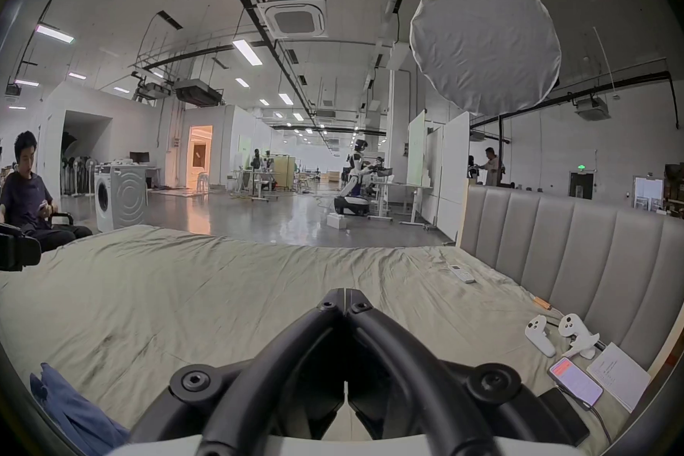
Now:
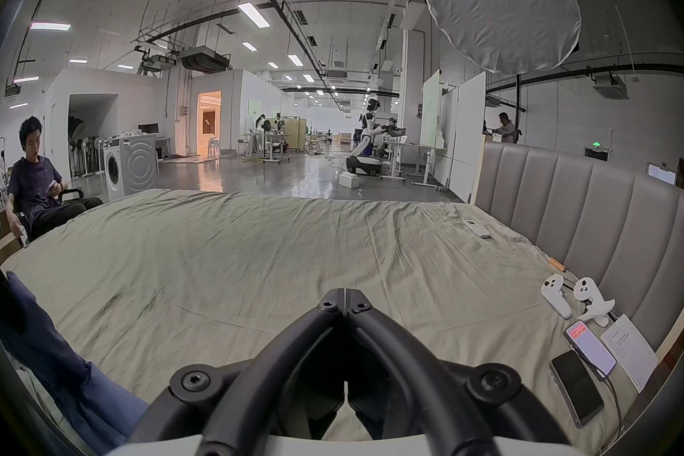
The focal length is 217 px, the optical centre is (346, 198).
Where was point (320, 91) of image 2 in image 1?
[309, 130]
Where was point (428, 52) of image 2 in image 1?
[413, 91]
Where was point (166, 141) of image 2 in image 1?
[156, 171]
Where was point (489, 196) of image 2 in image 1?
[474, 238]
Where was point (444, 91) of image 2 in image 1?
[429, 130]
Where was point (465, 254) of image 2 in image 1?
[449, 302]
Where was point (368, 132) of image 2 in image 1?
[356, 172]
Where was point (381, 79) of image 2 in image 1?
[368, 118]
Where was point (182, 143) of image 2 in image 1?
[172, 175]
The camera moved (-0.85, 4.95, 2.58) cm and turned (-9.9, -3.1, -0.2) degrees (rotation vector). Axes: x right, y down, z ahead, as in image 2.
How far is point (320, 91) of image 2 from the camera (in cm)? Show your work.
Match in image 1: (309, 130)
Lens distortion: too large to triangulate
Estimated depth ~ 715.0 cm
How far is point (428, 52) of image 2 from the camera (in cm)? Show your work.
Match in image 1: (413, 91)
Lens distortion: too large to triangulate
Estimated depth ~ 504.5 cm
